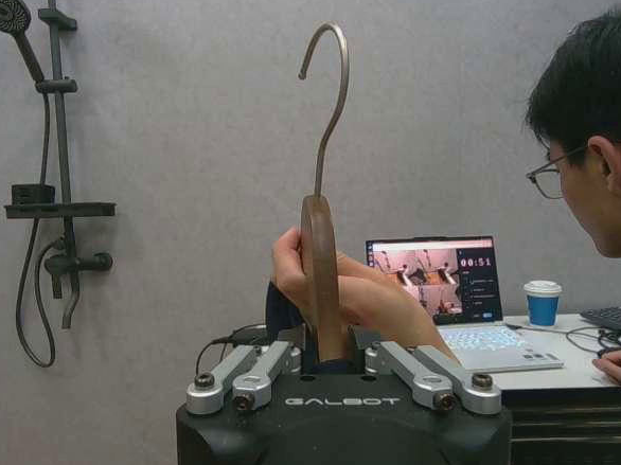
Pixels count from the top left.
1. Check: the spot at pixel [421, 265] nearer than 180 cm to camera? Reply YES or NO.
YES
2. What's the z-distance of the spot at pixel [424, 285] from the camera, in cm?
107 cm
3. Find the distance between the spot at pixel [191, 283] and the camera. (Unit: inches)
51 in
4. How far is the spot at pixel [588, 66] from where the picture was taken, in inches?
16 in
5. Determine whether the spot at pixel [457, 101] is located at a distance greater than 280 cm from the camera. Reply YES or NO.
NO
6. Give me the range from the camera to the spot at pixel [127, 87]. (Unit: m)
1.26 m
